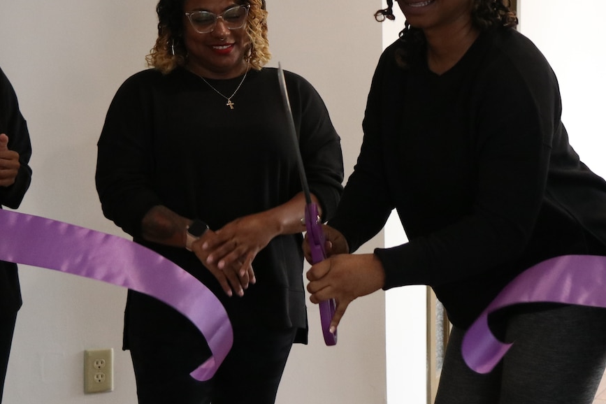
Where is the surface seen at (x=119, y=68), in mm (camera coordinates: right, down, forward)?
(-541, -395, 2992)

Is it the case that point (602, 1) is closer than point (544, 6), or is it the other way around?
point (544, 6)

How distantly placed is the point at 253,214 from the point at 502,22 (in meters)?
0.73

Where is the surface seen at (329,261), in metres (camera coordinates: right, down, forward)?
(0.04, 0.10, 1.68)

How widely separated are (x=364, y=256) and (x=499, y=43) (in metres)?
0.44

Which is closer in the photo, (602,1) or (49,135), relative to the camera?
(49,135)

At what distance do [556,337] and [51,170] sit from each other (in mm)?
1713

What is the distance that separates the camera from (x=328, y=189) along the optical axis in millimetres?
2310

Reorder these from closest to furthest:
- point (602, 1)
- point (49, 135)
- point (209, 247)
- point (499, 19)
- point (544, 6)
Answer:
1. point (499, 19)
2. point (209, 247)
3. point (49, 135)
4. point (544, 6)
5. point (602, 1)

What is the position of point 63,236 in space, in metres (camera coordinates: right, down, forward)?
(-0.50, 0.07, 2.15)

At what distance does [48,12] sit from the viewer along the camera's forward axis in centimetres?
289

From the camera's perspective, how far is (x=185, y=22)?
2266 mm

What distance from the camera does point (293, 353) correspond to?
3221 millimetres

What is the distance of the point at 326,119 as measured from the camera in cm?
239

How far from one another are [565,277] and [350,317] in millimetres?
1581

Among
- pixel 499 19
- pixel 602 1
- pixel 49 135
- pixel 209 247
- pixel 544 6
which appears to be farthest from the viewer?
pixel 602 1

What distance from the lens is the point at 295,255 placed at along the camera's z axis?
2.33 meters

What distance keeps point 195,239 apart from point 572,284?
2.65ft

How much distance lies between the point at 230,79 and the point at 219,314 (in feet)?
1.86

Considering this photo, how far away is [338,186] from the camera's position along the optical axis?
2340 millimetres

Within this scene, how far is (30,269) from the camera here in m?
2.97

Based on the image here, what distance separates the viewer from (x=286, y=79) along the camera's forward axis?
235 cm

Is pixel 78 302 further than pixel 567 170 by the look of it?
Yes
